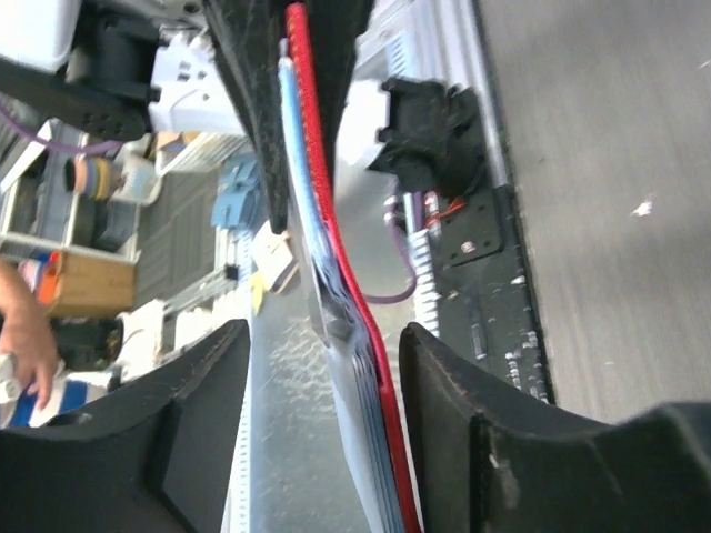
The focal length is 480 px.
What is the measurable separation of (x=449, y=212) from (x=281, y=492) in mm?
434

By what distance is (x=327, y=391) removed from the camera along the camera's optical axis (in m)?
0.620

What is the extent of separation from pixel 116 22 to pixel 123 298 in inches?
137.24

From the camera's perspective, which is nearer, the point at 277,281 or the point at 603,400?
the point at 603,400

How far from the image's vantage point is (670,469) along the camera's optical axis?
0.040 metres

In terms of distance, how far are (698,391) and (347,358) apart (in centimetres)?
34.6

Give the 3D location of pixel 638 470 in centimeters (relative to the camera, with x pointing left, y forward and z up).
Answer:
(-2.5, 4.4, -1.8)

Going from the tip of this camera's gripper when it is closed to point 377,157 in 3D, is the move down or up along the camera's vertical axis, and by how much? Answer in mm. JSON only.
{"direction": "up", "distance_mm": 117}

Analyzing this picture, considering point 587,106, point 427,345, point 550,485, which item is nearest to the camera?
point 550,485

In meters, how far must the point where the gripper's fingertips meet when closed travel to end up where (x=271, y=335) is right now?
0.605

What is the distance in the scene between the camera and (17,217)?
328.5 cm

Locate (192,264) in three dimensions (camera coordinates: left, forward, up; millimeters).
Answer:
(986, 2859, 9)

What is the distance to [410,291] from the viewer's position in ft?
1.824

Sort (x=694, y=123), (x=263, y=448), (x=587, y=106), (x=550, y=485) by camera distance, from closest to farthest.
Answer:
1. (x=550, y=485)
2. (x=694, y=123)
3. (x=587, y=106)
4. (x=263, y=448)

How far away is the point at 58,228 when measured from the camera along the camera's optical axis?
3.347 metres

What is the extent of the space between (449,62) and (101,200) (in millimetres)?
3777

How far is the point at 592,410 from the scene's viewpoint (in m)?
0.398

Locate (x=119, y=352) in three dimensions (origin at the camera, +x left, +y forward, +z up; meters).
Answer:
(0.487, 0.960, -0.178)

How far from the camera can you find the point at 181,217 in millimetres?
3132

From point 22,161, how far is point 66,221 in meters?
3.198

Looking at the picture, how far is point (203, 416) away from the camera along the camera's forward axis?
101 millimetres

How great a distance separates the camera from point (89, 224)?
11.900 ft

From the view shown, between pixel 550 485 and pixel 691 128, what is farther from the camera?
pixel 691 128

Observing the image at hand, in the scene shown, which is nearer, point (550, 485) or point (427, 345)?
point (550, 485)

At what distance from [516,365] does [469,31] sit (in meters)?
0.392

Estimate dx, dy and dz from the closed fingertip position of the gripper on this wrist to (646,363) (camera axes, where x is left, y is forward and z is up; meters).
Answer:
(-0.234, 0.230, -0.055)

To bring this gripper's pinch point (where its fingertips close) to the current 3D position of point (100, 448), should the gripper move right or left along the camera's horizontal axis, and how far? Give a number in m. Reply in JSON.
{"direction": "left", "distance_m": 0.020}
